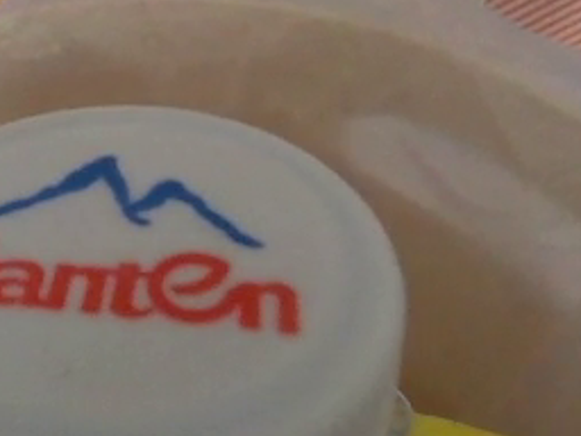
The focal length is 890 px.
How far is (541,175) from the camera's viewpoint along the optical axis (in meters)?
0.244

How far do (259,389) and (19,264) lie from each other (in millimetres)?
22

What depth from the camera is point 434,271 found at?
0.293 m

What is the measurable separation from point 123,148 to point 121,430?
0.031 meters

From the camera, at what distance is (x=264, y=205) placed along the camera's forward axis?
81 millimetres

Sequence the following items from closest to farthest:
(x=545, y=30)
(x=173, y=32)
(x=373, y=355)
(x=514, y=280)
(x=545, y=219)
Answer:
(x=373, y=355) < (x=173, y=32) < (x=545, y=219) < (x=514, y=280) < (x=545, y=30)

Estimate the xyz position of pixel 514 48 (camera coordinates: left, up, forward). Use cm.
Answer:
(-5.4, 4.2, 22.9)

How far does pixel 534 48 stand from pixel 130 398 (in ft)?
0.615

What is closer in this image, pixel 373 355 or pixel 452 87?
pixel 373 355

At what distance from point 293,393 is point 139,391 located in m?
0.011

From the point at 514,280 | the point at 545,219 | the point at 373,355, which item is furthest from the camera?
the point at 514,280

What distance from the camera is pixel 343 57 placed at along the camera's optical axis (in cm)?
23.6

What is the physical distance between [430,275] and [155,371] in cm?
23.4

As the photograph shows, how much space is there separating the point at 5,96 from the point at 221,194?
0.528 feet

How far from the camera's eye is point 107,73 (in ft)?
0.756

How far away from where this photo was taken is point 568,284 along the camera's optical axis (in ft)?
0.851

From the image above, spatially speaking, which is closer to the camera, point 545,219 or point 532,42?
point 532,42

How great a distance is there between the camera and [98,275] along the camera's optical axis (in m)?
0.073

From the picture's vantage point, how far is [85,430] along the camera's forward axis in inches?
2.47

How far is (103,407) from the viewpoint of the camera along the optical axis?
0.210 ft

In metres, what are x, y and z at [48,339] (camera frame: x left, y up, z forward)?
(0.019, -0.009, 0.068)

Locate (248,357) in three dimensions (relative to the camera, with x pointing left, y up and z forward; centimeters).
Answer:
(0.3, -1.0, 6.9)

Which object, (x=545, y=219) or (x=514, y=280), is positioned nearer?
(x=545, y=219)
